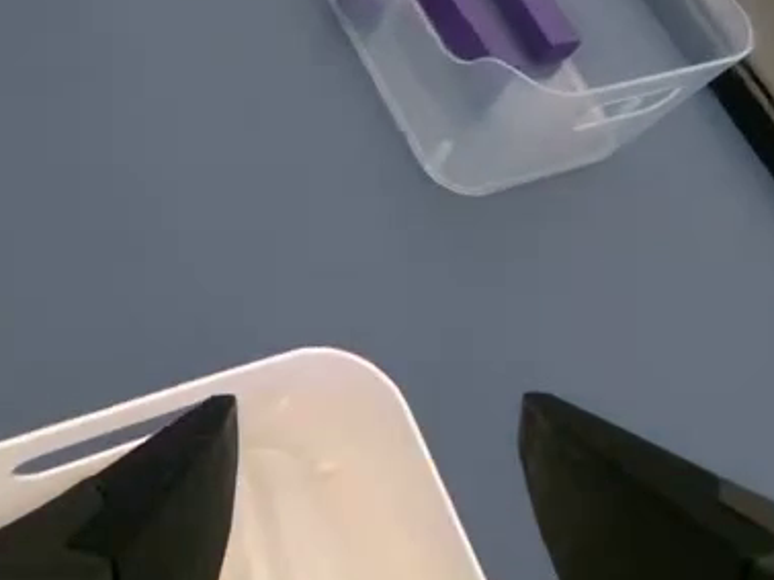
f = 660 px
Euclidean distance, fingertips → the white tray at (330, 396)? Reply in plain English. 8.1 centimeters away.
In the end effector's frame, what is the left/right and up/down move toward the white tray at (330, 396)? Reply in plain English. The gripper should go 0.5 centimeters left and 3.5 centimeters down.
